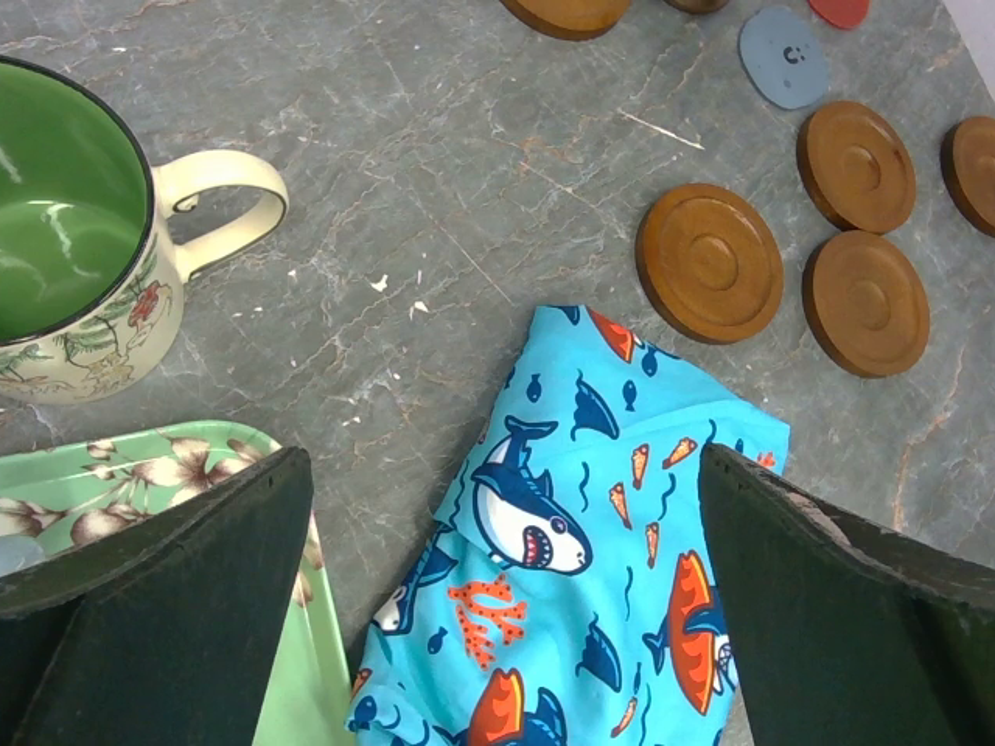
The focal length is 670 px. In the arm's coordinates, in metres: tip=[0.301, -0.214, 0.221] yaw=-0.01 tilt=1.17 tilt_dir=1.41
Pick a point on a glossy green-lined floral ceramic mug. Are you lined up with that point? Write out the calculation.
Glossy green-lined floral ceramic mug: pixel (16, 271)
Going straight down, the gripper lands at: (366, 512)
Gap right in the picture: about -0.163 m
Gap up in the picture: about 0.103 m
Picture right, in the arm's axes = (cos(yaw), sin(yaw)) = (cos(-0.01), sin(-0.01)) = (1.000, -0.010)
Picture up, in the arm's axes = (-sin(yaw), cos(yaw)) = (0.010, 1.000)
Move = gap right * picture right + gap up * picture up = -0.163 * (1.000, -0.010) + 0.103 * (0.010, 1.000) = (-0.162, 0.105) m
Target = tip + move = (0.301, -0.214) + (-0.162, 0.105) = (0.139, -0.109) m
Distance to move = sqrt((-0.162)^2 + 0.105^2) = 0.193 m
Lined up (within 0.02 m)? 0.193 >= 0.02, so no
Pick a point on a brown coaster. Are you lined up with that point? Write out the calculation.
Brown coaster: pixel (706, 249)
Going straight down, the gripper lands at: (366, 512)
Gap right in the picture: about 0.212 m
Gap up in the picture: about 0.173 m
Picture right, in the arm's axes = (cos(yaw), sin(yaw)) = (cos(-0.01), sin(-0.01)) = (1.000, -0.010)
Picture up, in the arm's axes = (-sin(yaw), cos(yaw)) = (0.010, 1.000)
Move = gap right * picture right + gap up * picture up = 0.212 * (1.000, -0.010) + 0.173 * (0.010, 1.000) = (0.214, 0.171) m
Target = tip + move = (0.301, -0.214) + (0.214, 0.171) = (0.515, -0.043) m
Distance to move = sqrt(0.214^2 + 0.171^2) = 0.274 m
Lined up (within 0.02 m)? 0.274 >= 0.02, so no
